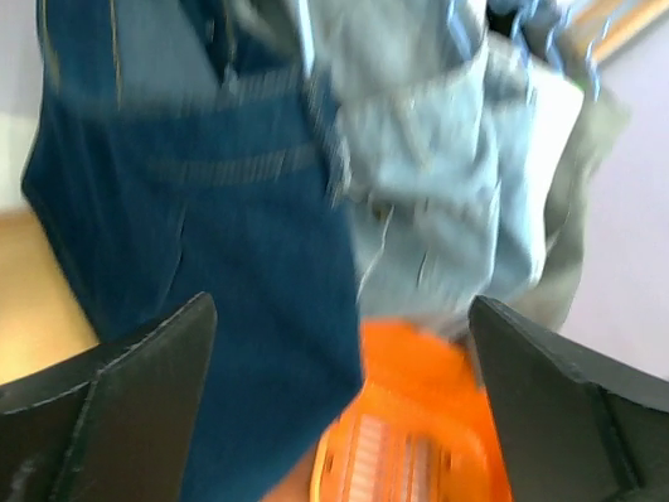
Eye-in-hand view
How far away from the viewer does the spot at pixel <635, 146> sit?
[A] 116.3 cm
[B] 75.3 cm
[C] 31.6 cm
[D] 48.8 cm
[B]

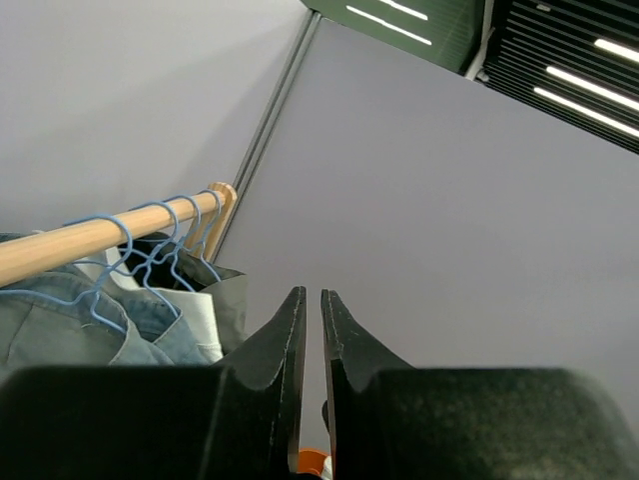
How far away from the viewer does the spot at pixel <574, 59> sit?
[A] 467.5 cm
[B] 279.6 cm
[C] 167.2 cm
[B]

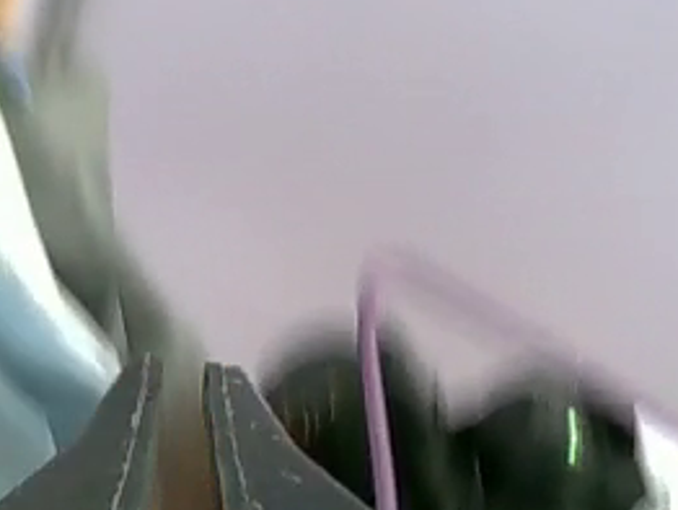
How far away from the viewer does the spot at pixel <60, 306> sit?
[A] 149.9 cm
[B] 257.9 cm
[C] 50.6 cm
[D] 87.1 cm
[C]

